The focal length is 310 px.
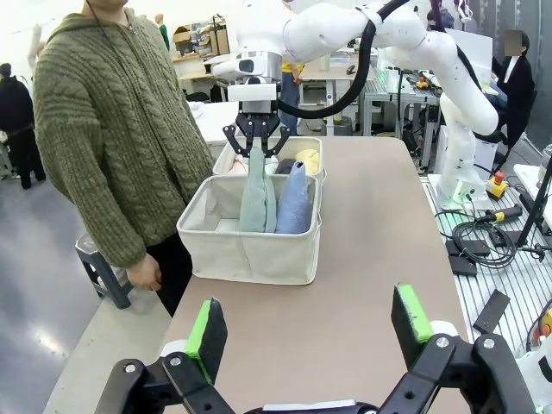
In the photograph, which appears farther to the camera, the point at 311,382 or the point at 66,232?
the point at 66,232

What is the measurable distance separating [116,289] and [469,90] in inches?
75.60

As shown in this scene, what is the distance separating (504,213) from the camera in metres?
0.903

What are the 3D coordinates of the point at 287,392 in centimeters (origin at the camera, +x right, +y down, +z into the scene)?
(2.2, 30.4, 46.4)

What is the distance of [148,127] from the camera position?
647 millimetres

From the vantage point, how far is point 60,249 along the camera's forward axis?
86.04 inches

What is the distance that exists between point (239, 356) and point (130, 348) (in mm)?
1282

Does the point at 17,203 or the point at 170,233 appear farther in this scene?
the point at 17,203

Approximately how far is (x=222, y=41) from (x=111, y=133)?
13.638ft

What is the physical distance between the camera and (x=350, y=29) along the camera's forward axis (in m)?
0.469

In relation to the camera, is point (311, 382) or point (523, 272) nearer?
point (311, 382)

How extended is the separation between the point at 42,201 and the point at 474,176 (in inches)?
152.52

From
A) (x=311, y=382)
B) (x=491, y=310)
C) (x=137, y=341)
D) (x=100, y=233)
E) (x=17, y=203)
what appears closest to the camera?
(x=311, y=382)

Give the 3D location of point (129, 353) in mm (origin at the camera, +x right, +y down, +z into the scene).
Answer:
(-781, 766, 1445)

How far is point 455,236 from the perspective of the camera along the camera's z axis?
0.888m

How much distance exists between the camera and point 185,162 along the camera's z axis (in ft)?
2.452

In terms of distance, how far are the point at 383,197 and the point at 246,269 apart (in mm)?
463

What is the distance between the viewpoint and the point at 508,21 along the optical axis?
2647 mm

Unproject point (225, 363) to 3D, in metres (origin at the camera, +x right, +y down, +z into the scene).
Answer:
(-0.089, 0.276, 0.517)

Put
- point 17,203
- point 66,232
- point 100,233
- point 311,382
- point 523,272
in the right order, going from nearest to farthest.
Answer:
point 311,382
point 100,233
point 523,272
point 66,232
point 17,203

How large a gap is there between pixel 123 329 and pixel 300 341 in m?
1.442

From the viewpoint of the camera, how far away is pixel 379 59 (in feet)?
8.346

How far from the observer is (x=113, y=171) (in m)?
0.613
